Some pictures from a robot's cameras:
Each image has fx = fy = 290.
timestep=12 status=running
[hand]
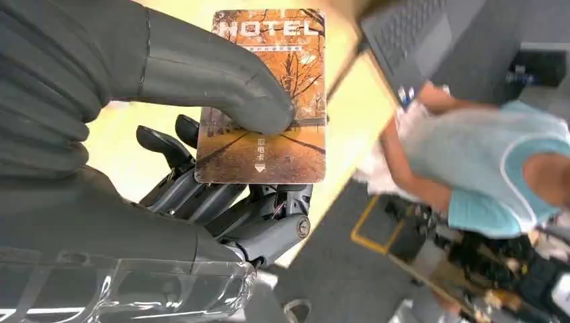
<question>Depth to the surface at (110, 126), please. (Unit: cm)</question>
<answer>32.9</answer>
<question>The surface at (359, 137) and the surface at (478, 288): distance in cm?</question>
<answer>136.8</answer>
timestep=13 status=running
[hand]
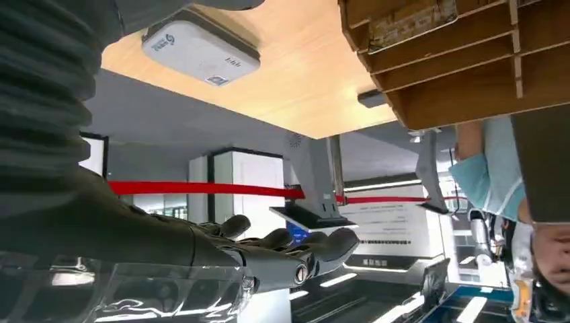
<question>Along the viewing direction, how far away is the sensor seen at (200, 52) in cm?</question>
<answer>33.2</answer>
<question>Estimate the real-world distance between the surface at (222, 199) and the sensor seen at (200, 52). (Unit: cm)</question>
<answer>304.9</answer>
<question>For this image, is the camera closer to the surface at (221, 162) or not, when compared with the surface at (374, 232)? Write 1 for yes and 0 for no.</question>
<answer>1</answer>
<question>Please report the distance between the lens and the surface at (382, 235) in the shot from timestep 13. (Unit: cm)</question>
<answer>500.7</answer>
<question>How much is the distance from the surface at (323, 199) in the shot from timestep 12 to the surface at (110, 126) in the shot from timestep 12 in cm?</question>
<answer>40.6</answer>
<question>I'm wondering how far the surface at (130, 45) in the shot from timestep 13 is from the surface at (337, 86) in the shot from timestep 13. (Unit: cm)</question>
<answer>30.8</answer>
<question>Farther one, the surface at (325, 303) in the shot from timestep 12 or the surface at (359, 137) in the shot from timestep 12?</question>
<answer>surface at (325, 303) in the shot from timestep 12</answer>
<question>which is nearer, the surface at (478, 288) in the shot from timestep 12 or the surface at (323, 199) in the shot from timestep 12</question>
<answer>surface at (323, 199) in the shot from timestep 12</answer>
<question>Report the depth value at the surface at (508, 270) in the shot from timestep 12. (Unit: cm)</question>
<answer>135.7</answer>
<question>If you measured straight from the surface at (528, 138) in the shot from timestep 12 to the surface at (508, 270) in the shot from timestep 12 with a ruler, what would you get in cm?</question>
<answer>100.3</answer>
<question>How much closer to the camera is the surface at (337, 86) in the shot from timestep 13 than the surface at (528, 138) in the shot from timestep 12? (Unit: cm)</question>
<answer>19.1</answer>
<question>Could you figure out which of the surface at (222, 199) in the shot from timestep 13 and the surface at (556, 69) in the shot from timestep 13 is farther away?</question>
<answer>surface at (222, 199) in the shot from timestep 13</answer>
